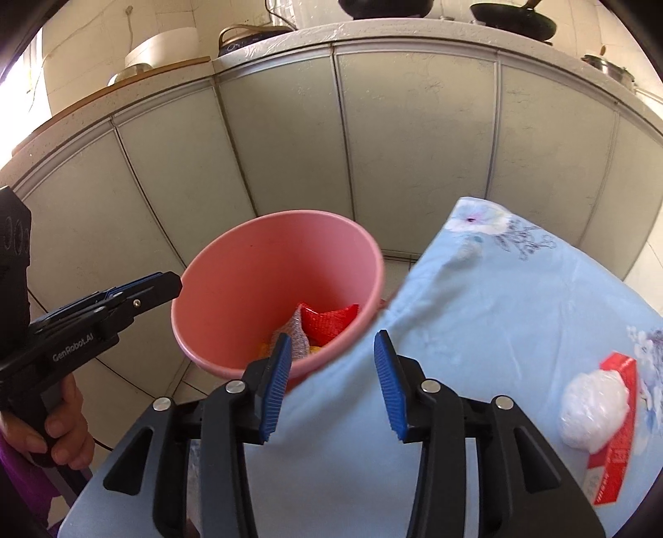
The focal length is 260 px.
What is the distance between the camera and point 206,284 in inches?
11.23

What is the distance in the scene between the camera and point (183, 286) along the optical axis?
25.0 centimetres

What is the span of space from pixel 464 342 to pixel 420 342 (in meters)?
0.04

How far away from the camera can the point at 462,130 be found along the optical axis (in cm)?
49.4

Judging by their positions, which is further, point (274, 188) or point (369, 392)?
point (274, 188)

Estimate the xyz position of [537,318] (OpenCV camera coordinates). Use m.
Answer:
(0.186, 0.041, 0.174)

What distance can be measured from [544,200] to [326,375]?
752mm

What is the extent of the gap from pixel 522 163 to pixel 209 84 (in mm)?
907

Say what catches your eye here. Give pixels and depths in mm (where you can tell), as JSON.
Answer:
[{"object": "red mesh wrapper", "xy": [327, 316]}, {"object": "bin", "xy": [265, 265], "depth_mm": 354}, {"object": "light blue flowered cloth", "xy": [497, 314], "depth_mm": 187}, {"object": "red carton", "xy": [623, 448]}, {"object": "white crumpled plastic wad", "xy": [592, 409]}]

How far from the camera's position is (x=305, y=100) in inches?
22.15

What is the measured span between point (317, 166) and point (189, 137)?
387mm

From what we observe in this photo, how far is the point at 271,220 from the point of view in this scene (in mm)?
323

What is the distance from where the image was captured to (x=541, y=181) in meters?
0.48

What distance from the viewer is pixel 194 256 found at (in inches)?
26.13

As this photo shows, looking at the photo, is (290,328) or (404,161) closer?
(290,328)

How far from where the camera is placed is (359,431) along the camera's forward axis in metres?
0.14

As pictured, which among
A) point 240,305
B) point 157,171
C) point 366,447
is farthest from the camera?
point 157,171

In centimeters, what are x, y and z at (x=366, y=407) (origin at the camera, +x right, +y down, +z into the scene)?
(2.3, 9.1, 15.5)
